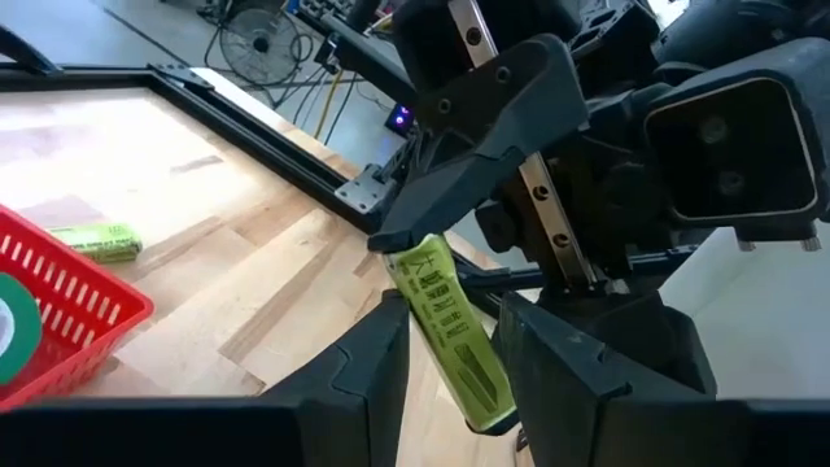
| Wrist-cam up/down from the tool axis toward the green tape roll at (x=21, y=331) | down |
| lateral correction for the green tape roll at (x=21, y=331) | left |
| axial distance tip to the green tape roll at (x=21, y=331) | 6.3 centimetres |
